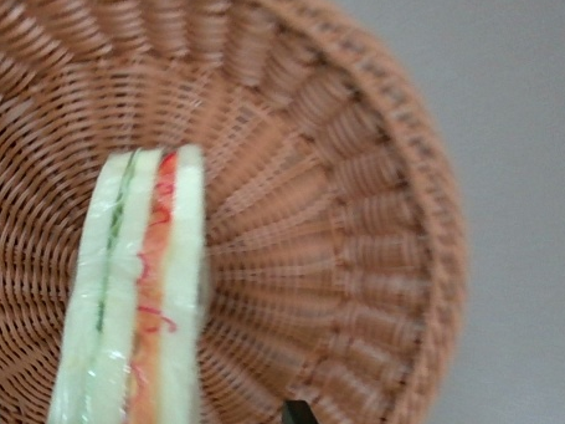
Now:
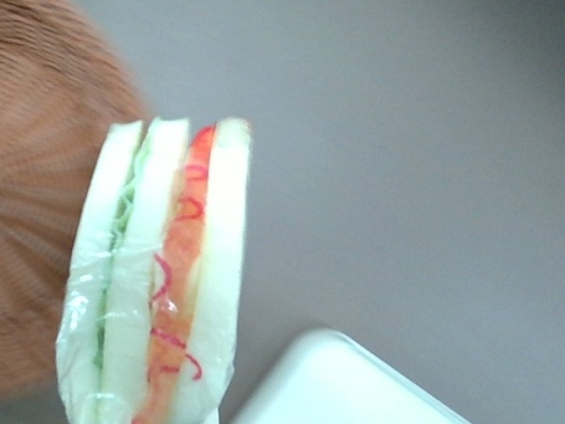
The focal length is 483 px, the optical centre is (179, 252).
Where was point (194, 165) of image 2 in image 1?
moved
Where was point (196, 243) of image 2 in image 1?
moved
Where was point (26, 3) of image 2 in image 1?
[353, 69]
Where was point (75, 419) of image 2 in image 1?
on the gripper
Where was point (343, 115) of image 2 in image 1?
out of view
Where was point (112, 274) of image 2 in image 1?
moved
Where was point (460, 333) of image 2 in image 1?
out of view
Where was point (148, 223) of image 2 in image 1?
moved
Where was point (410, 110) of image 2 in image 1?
out of view
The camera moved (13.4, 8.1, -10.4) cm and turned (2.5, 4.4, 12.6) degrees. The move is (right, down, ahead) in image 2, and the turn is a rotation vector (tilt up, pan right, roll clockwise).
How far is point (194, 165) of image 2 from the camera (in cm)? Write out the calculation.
Same point in image 1: it moved, so can't triangulate
Estimated depth ≈ 13.8 cm
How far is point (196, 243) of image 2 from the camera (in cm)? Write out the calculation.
Same point in image 1: it moved, so can't triangulate
Estimated depth ≈ 12.8 cm
